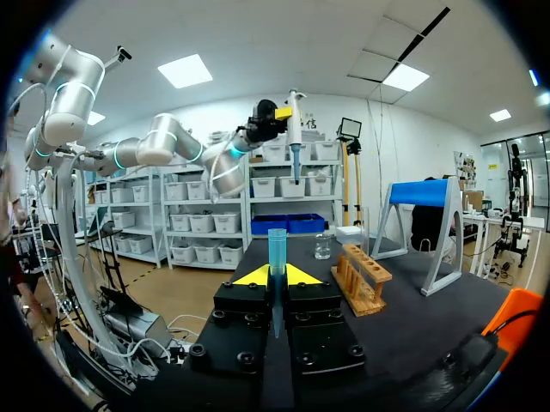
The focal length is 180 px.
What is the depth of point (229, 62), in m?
1.696
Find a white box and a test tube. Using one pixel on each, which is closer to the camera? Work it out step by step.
White box: pixel (290, 189), depth ~ 202.5 cm
Test tube: pixel (278, 245), depth ~ 13.5 cm
Comparison: 13.5 < 202.5
Answer: test tube
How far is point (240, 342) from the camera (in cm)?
7.0
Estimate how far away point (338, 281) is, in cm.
42.7
